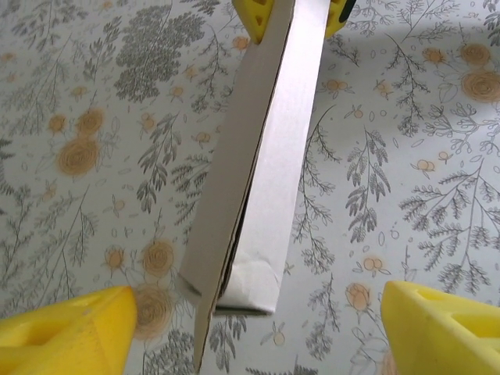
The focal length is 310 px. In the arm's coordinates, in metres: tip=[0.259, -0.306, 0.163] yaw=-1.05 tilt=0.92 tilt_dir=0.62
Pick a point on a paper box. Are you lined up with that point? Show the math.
Paper box: pixel (269, 156)
Going straight down, the gripper lands at: (267, 307)
Offset right in the image: about 0.006 m
Offset up in the image: about 0.060 m
Image right, in the arm's axes = (cos(yaw), sin(yaw)) = (cos(-1.05), sin(-1.05)) = (0.498, -0.867)
Image up, in the arm's axes = (-sin(yaw), cos(yaw)) = (0.867, 0.498)
Move = offset right * image right + offset up * image up = 0.006 * (0.498, -0.867) + 0.060 * (0.867, 0.498) = (0.055, 0.025) m
Goal = tip + move = (0.259, -0.306) + (0.055, 0.025) = (0.314, -0.281) m
Distance to move = sqrt(0.055^2 + 0.025^2) = 0.060 m
Lined up (within 0.02 m)? 0.060 >= 0.02, so no
